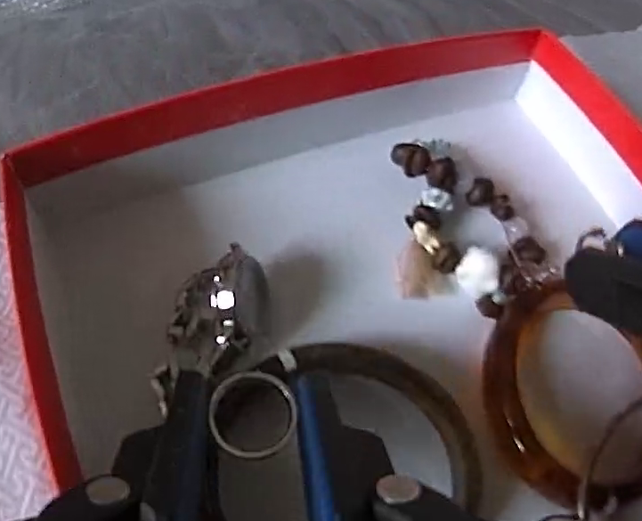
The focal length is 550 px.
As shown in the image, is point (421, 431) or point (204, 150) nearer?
point (421, 431)

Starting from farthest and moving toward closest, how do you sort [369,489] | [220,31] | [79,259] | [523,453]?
[220,31]
[79,259]
[523,453]
[369,489]

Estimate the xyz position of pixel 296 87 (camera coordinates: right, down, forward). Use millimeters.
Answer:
(-7, -54, 166)

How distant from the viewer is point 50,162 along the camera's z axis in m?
0.141

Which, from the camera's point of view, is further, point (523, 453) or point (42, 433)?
point (523, 453)

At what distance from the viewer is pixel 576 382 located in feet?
0.517

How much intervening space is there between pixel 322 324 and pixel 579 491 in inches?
3.52

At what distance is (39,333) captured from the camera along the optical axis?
0.119m

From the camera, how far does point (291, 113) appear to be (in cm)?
17.3

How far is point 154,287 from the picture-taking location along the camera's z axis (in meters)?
0.157

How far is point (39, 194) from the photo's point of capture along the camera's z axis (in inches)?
5.78

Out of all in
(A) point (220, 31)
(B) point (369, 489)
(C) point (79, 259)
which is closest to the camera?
(B) point (369, 489)

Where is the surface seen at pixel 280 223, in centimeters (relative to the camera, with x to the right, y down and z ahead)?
(-1.3, -1.2, 17.5)

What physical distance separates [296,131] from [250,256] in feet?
0.169

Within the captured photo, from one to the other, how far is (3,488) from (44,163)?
9.3 cm

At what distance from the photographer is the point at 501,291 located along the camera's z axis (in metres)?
0.162

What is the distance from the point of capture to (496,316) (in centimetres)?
16.3

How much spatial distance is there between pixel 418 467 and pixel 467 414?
21 millimetres

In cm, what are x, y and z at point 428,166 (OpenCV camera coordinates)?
(3.7, -3.1, 18.0)

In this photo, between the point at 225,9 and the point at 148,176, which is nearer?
the point at 148,176

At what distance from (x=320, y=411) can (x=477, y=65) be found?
15.0 cm

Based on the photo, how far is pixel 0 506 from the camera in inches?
4.59

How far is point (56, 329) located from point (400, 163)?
123mm
